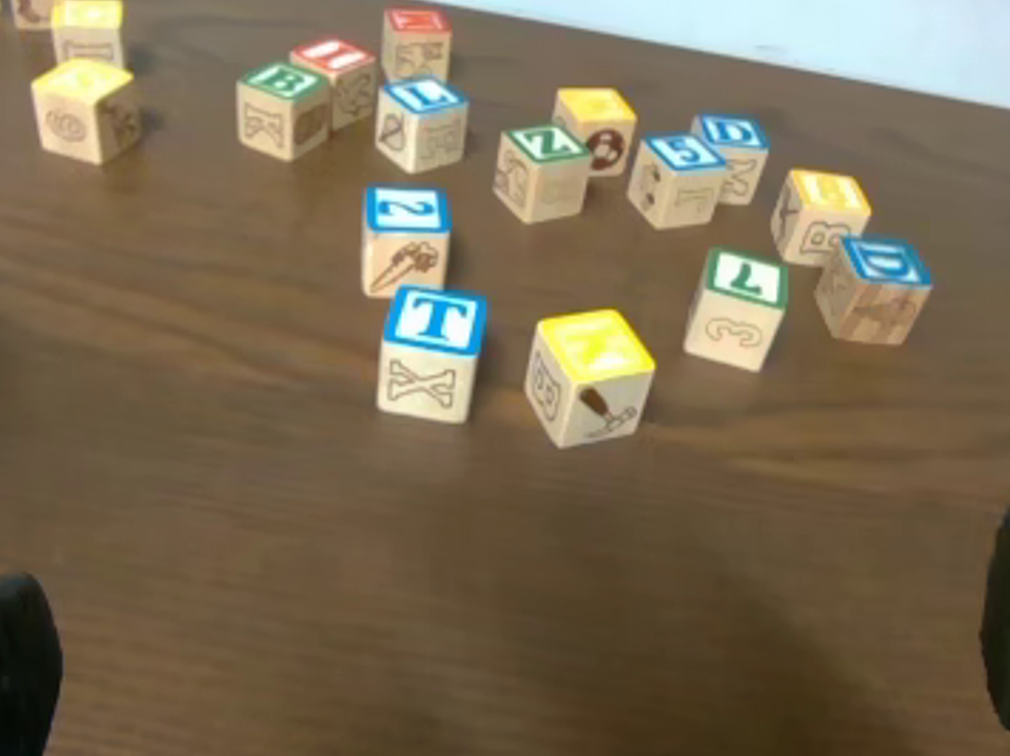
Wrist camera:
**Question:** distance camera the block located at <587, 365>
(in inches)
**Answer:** 11.2 in

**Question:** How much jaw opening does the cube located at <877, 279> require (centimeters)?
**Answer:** 4.1 cm

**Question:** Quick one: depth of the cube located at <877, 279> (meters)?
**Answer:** 0.347 m

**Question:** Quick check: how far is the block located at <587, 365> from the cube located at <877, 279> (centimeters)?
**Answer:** 13.4 cm

